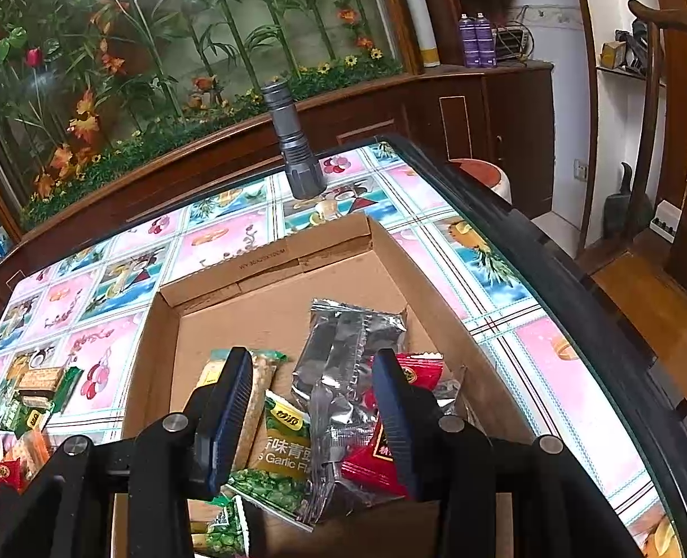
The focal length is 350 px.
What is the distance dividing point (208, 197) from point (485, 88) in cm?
108.3

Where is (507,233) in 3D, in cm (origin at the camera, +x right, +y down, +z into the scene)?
(14.8, -3.9, 28.5)

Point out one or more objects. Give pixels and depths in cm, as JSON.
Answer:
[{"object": "cardboard box", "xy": [271, 307], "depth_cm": 28.6}, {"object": "grey flashlight", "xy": [293, 143], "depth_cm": 39.9}, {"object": "green garlic-pea packet", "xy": [282, 448], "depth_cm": 15.2}, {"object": "silver packet", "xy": [344, 346], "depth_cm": 20.2}]

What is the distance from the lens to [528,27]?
3.420 ft

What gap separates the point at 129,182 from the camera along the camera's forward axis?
1039 mm

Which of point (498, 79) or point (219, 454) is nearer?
point (219, 454)

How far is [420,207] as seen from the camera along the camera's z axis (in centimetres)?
35.7

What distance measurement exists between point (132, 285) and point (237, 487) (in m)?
0.331

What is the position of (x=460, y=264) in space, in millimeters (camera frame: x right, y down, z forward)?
(97, -12, 276)

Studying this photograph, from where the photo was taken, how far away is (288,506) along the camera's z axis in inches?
5.55

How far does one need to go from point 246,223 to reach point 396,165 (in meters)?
0.218

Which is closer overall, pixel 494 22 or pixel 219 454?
pixel 219 454

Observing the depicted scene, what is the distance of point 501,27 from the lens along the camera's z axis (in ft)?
3.352

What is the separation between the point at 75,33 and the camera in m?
0.712

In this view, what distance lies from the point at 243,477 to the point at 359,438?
0.065 m

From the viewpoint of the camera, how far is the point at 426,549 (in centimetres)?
12.4

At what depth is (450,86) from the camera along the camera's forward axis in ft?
3.641
